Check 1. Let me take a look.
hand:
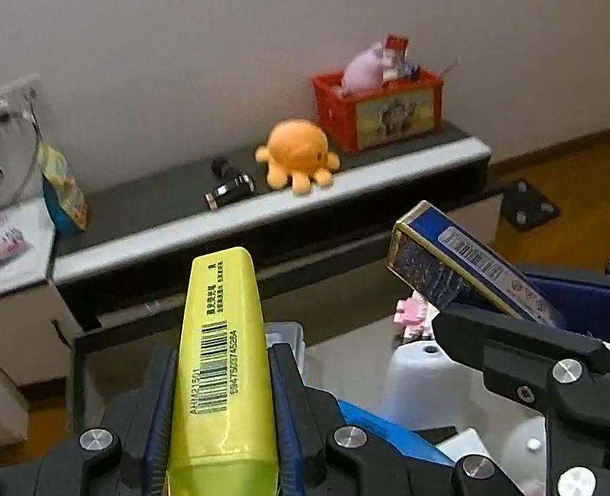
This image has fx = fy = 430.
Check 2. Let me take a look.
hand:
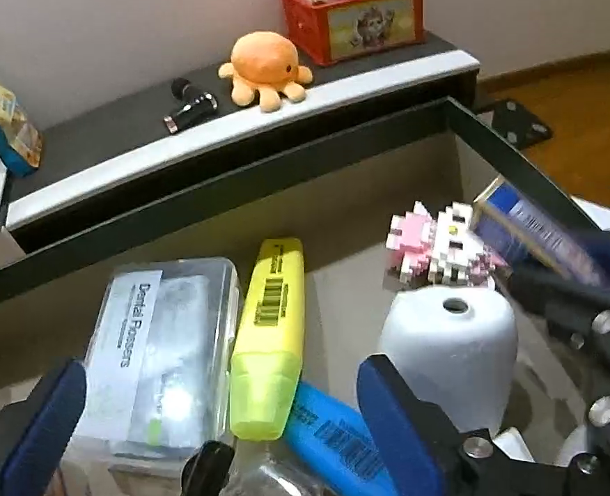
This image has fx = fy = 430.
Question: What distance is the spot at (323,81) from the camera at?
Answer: 0.918 metres

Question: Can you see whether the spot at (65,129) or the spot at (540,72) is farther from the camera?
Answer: the spot at (540,72)

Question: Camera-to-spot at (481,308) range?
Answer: 0.127 metres

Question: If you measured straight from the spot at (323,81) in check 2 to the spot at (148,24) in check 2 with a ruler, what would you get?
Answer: 0.458 metres

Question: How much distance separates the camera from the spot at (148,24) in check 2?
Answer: 0.911 metres

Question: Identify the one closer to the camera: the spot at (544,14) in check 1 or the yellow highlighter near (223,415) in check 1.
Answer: the yellow highlighter near (223,415) in check 1

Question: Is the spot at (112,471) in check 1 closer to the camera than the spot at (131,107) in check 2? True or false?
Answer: true

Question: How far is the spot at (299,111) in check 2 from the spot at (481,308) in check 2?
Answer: 0.787 metres

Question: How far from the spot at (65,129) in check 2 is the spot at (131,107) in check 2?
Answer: 0.188 metres

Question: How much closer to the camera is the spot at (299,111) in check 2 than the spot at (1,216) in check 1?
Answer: 0.151 metres

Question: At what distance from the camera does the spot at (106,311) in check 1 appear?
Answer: 0.955 metres

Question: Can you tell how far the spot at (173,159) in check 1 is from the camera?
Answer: 1.179 metres

